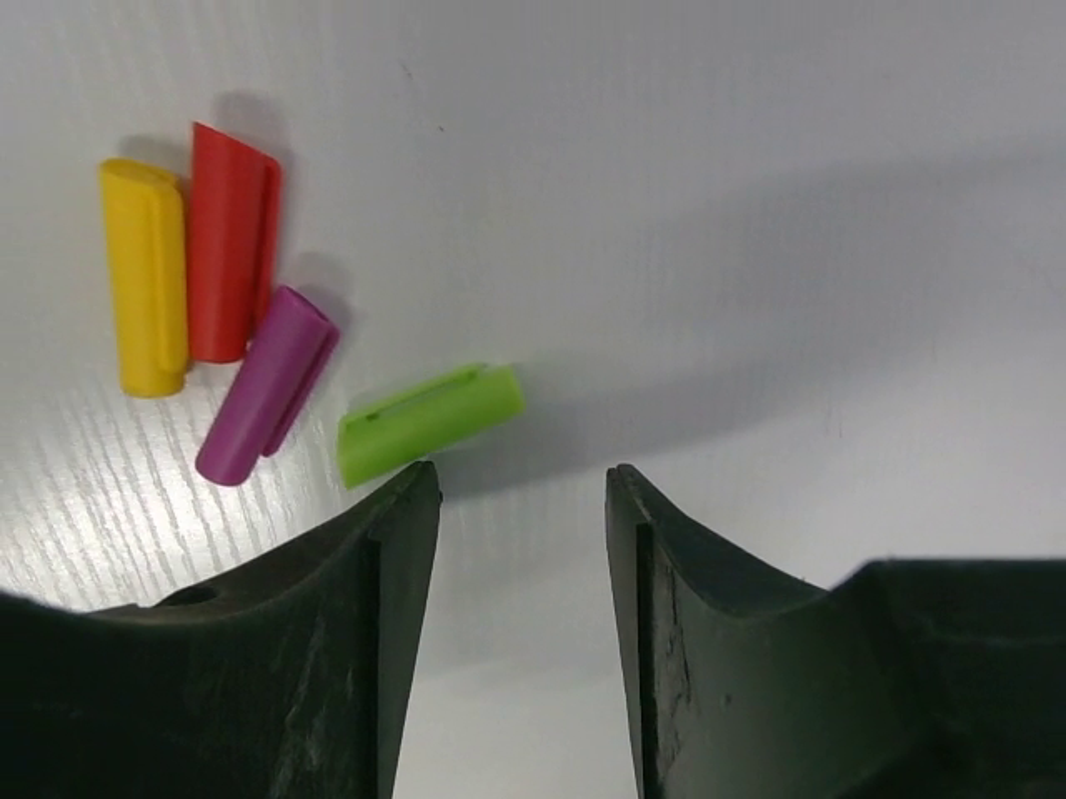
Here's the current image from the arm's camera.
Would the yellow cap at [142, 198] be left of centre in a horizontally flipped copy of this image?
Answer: no
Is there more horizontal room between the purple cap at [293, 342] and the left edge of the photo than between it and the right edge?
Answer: no
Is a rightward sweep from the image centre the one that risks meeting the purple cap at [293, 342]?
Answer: no
